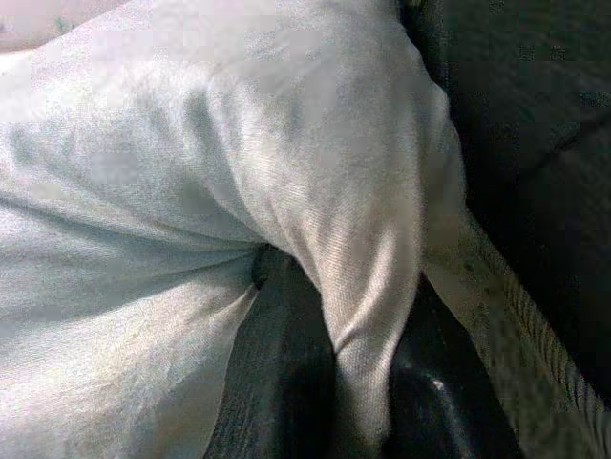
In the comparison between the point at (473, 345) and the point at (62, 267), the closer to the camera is the point at (473, 345).
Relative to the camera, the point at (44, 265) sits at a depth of 4 inches.
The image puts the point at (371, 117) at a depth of 3 inches.
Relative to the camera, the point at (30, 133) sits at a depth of 3 inches.
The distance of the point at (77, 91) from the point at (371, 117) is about 2 inches.
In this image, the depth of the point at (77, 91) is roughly 3 inches.
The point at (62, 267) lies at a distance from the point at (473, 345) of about 4 inches.
